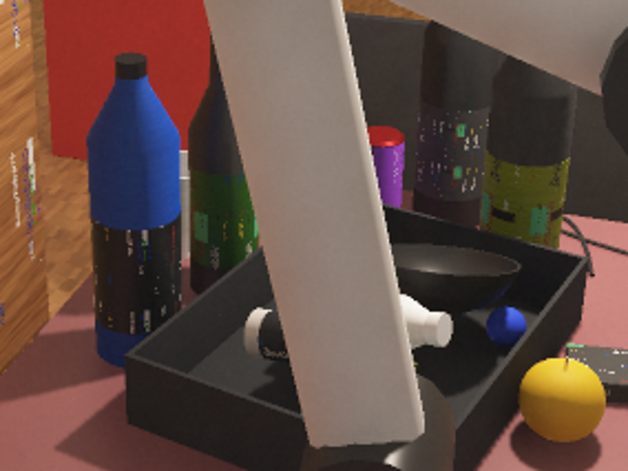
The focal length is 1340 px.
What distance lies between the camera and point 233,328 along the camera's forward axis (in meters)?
1.377

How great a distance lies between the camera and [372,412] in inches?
34.96

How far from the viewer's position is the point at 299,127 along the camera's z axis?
79.8 cm

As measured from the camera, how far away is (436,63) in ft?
4.966

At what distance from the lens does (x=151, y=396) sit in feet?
3.979

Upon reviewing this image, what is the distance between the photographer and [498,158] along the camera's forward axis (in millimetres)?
1414

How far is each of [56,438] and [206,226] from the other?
29.5 centimetres

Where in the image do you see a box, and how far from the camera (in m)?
(618, 372), 1.309 m

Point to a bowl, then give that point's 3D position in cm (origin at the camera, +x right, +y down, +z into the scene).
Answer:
(452, 286), at (13.1, 4.8, 128.3)

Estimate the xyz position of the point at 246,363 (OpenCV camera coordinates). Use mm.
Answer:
(-67, 127, 1332)

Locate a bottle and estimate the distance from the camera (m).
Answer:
(217, 189), 1.379 m

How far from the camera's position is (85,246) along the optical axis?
2947 millimetres

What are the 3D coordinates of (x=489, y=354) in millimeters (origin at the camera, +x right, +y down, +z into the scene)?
(176, 119, 1362)

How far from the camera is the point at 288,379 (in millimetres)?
1311
